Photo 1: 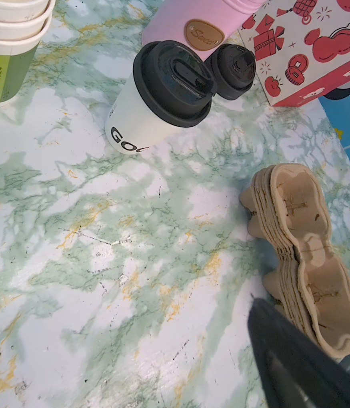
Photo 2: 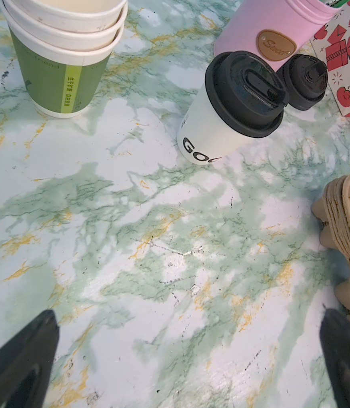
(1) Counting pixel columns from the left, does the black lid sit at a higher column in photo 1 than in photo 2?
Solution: no
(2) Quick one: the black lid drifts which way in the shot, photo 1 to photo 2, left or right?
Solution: right
